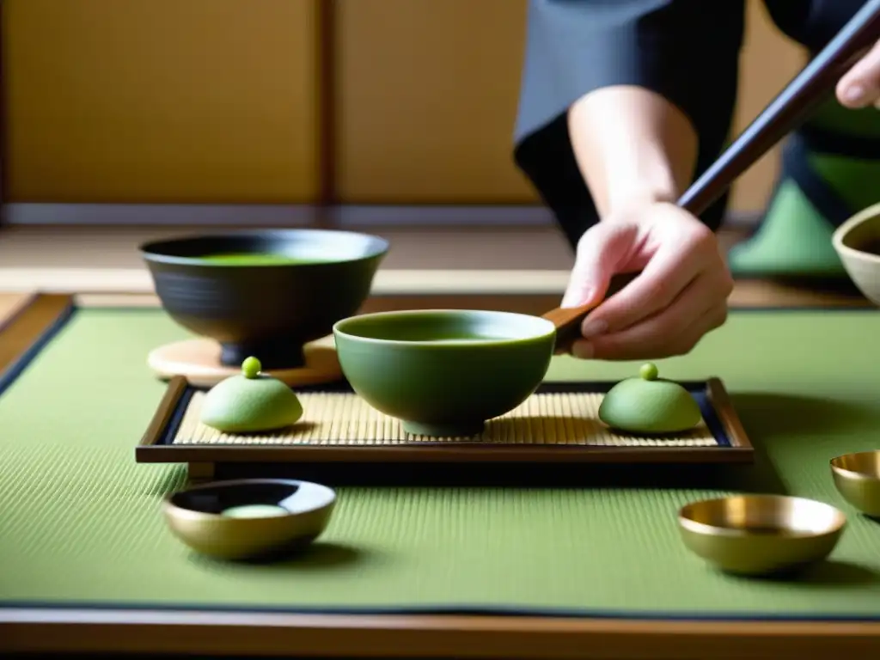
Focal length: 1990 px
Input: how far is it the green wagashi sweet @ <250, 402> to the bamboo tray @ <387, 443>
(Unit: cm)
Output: roughly 8.4 centimeters
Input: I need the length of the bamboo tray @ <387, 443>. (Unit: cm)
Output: I'd put the bamboo tray @ <387, 443> at 33.7 centimeters.
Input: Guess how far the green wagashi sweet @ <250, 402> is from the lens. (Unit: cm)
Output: Maybe 112.7 centimeters.
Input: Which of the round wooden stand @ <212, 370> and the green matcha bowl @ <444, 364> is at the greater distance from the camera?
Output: Probably the round wooden stand.
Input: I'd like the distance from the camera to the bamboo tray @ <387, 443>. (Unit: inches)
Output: Maybe 43.4 inches.
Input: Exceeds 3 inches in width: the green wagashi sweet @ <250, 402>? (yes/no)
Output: No
